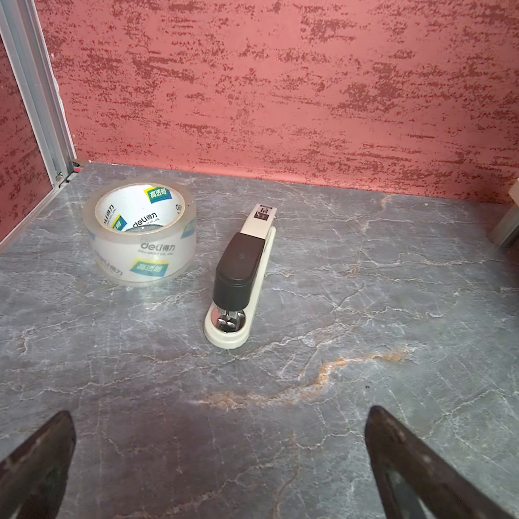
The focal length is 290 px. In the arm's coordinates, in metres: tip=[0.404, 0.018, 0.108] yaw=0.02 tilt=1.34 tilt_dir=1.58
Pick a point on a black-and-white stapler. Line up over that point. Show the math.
Black-and-white stapler: at (241, 269)
Spot straight below the gripper: (207, 507)
Gap right in the image ≈ 0.018 m
Gap up in the image ≈ 0.111 m
Image right, in the arm's axes = (cos(yaw), sin(yaw)) = (cos(0.02), sin(0.02)) = (1.000, 0.020)
Image up, in the arm's axes = (-sin(yaw), cos(yaw)) = (-0.020, 1.000)
Move = gap right × image right + gap up × image up = 0.018 × (1.000, 0.020) + 0.111 × (-0.020, 1.000) = (0.016, 0.111) m
Goal = tip + move = (0.404, 0.018) + (0.016, 0.111) = (0.420, 0.129) m
Distance to move = √(0.016² + 0.111²) = 0.112 m
Lined up before moving (within 0.02 m)? 0.112 ≥ 0.02, so no
